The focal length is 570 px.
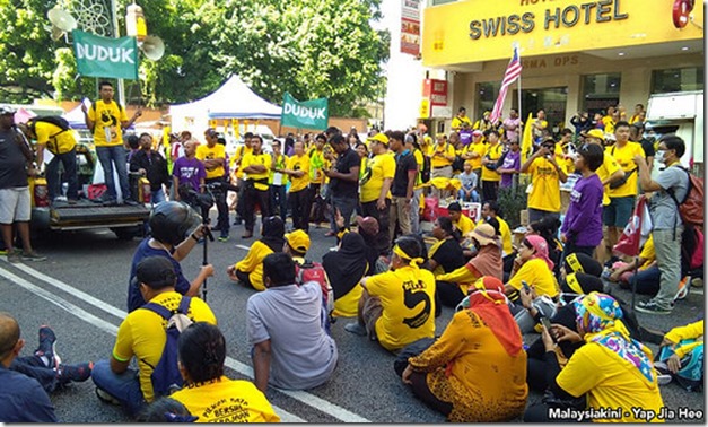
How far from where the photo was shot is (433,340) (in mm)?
4359

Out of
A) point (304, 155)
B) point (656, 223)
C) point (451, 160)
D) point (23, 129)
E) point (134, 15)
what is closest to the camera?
point (656, 223)

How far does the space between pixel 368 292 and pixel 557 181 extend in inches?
163

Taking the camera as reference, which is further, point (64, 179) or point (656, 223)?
point (64, 179)

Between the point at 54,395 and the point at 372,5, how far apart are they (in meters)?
35.1

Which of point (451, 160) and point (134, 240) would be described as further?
point (451, 160)

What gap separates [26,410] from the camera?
2615 millimetres

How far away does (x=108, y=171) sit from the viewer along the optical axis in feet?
27.5

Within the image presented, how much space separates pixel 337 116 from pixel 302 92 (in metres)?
5.21

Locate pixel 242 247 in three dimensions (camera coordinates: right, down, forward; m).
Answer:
(-1.77, 0.54, 9.04)

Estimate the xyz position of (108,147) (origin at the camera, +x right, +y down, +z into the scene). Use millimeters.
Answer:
(-3536, -953, 8258)

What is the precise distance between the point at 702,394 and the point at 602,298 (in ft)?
5.01

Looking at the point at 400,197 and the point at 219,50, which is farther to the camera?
the point at 219,50

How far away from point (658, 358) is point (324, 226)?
300 inches

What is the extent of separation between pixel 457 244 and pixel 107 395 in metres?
3.94

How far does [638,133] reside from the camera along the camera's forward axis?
8773 mm

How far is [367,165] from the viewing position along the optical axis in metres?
8.41

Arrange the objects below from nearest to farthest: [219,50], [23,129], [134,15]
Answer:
1. [23,129]
2. [134,15]
3. [219,50]

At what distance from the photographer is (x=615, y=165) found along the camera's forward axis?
759cm

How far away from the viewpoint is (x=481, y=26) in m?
16.2

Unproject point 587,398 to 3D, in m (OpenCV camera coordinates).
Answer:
(1.32, 1.04, 3.23)

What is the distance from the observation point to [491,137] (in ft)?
39.1

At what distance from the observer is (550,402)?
3.52m
